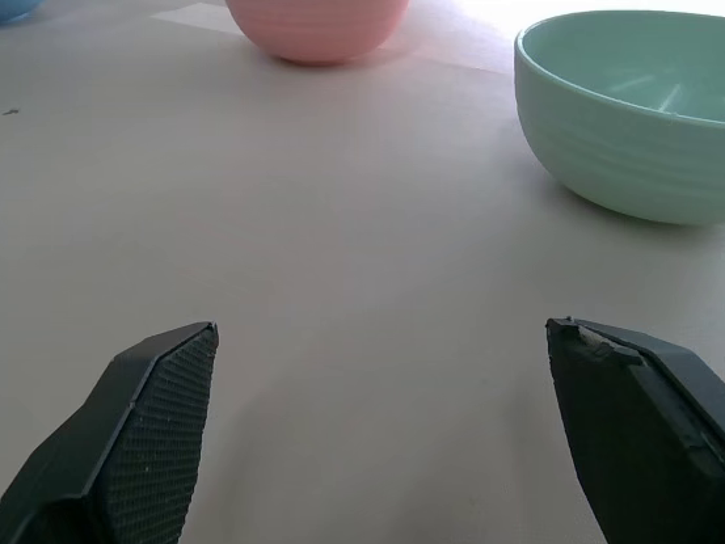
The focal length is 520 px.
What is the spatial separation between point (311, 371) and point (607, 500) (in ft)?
0.272

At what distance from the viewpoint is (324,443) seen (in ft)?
0.403

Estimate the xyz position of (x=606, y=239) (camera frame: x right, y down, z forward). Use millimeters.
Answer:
(93, -12, 202)

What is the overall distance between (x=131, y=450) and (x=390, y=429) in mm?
76

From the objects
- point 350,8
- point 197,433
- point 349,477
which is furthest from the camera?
point 350,8

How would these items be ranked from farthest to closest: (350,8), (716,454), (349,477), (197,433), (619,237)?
(350,8)
(619,237)
(349,477)
(197,433)
(716,454)

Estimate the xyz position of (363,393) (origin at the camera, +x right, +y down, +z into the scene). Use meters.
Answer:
(0.000, 0.033, 0.138)

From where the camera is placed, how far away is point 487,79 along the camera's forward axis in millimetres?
327

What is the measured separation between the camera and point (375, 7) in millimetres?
301

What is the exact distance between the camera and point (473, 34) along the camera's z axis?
1.301 feet

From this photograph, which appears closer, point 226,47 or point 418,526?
point 418,526

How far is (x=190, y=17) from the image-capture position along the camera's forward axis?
417mm

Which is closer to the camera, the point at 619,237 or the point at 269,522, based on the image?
the point at 269,522

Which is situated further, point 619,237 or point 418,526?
point 619,237

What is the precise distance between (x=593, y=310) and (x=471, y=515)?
0.090 meters

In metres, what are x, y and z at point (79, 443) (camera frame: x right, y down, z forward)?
(-0.035, 0.021, 0.061)

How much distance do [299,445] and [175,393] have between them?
2.02 inches

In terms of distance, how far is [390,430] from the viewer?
12.7 centimetres

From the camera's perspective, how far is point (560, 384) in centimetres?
9.7

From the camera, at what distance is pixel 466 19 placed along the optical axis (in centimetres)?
42.6

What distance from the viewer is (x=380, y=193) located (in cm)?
22.3

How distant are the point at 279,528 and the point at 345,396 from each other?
40mm
